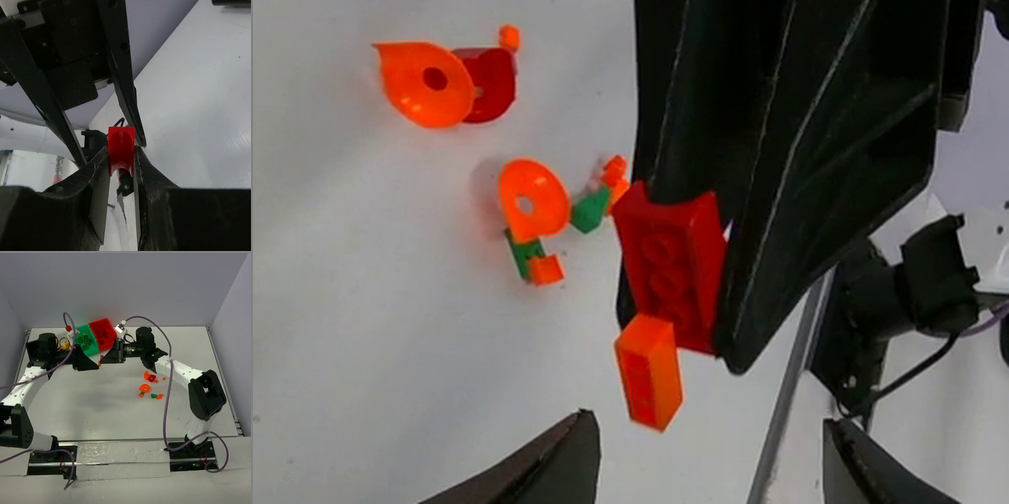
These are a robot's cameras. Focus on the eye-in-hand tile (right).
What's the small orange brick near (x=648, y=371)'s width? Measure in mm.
approx. 11mm
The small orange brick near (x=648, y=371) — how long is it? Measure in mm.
approx. 24mm
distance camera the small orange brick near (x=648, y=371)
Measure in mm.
approx. 132mm
